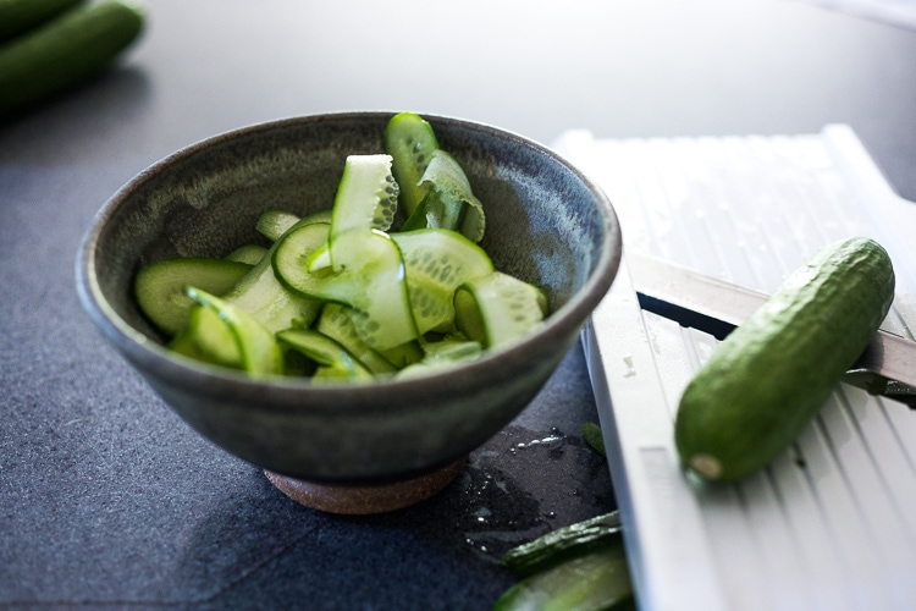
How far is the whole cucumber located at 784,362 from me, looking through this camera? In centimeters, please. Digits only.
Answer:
36.1
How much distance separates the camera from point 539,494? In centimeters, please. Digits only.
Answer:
40.6
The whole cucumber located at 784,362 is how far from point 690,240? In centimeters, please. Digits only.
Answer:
14.5
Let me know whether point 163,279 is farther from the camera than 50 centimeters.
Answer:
nope
